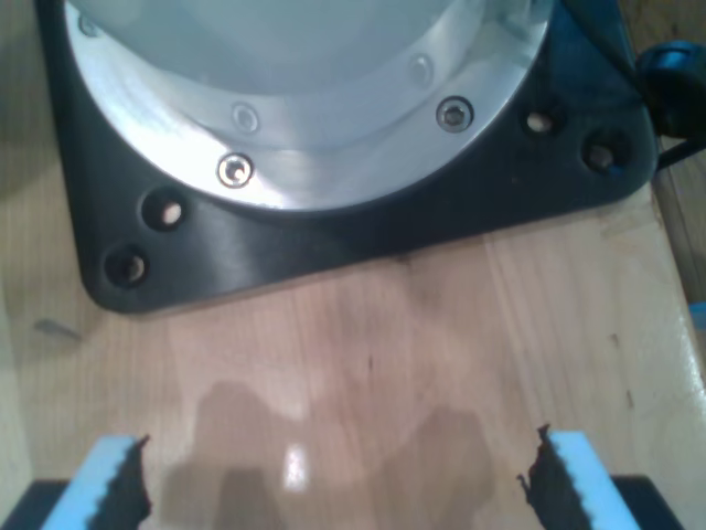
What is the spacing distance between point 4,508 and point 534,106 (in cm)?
16.4

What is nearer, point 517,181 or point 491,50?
point 491,50

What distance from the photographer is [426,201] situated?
0.514 feet

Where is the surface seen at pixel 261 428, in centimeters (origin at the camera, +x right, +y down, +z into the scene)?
(-2.3, 4.0, 16.9)

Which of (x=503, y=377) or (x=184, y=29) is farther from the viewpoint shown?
(x=503, y=377)

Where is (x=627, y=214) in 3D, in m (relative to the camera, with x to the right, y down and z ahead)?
(0.068, -0.014, 0.168)

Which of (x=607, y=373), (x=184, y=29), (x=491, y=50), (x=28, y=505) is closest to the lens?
(x=184, y=29)

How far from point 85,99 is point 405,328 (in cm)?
10.2

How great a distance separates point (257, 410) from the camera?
0.170 meters

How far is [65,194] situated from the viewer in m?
0.181

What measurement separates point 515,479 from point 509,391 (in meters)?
0.021

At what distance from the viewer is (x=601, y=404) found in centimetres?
16.4

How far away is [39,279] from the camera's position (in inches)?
7.07

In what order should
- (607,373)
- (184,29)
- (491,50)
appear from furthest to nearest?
1. (607,373)
2. (491,50)
3. (184,29)

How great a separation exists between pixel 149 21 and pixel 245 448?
0.112 meters

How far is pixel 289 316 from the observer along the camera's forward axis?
17.2cm

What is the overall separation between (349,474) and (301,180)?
73mm

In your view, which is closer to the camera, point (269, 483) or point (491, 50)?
point (491, 50)

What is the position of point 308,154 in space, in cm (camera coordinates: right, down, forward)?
(-1.0, -2.4, 13.9)

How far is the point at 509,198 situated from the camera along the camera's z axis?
0.166 meters

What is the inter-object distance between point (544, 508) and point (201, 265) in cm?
9.8

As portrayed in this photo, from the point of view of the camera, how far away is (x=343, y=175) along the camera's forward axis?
153 millimetres

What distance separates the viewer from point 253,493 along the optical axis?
16.8cm
